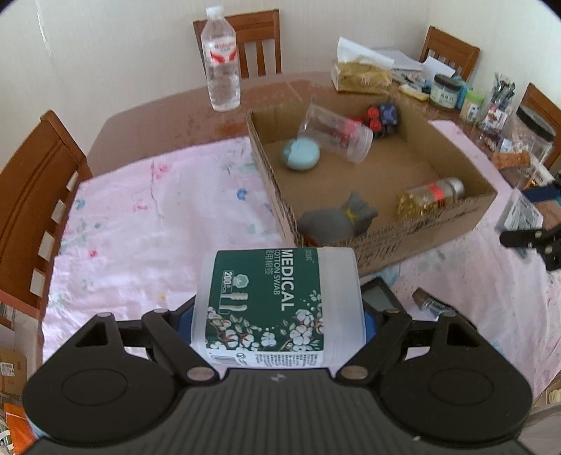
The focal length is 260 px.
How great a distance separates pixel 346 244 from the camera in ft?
0.630

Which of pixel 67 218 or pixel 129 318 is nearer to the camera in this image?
pixel 129 318

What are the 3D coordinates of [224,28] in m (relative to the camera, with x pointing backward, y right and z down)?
(-0.353, -0.095, -0.372)

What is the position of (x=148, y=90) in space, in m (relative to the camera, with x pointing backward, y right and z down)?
(-1.039, -0.640, -0.720)

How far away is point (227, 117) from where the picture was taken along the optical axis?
0.463 m

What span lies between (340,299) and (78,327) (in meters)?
0.292

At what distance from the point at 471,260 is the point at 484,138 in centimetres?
37.7

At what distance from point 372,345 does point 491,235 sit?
34.3 centimetres

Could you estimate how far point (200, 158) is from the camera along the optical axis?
38.0cm

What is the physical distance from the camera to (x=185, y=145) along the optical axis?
1.365ft

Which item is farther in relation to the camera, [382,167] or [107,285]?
[382,167]

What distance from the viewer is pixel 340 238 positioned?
22.6 cm

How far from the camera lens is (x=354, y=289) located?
11.9 cm

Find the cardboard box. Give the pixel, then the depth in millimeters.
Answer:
(270, 174), 249 millimeters

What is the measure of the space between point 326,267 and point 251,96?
51.1 centimetres

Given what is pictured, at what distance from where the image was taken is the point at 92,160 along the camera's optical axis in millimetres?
427

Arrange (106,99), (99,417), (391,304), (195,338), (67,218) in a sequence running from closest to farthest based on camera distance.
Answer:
(99,417)
(195,338)
(391,304)
(67,218)
(106,99)

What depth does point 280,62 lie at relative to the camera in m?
1.040

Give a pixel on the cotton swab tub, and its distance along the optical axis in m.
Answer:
(276, 300), 0.117 m

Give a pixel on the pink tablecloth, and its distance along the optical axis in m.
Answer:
(147, 209), 0.324 m
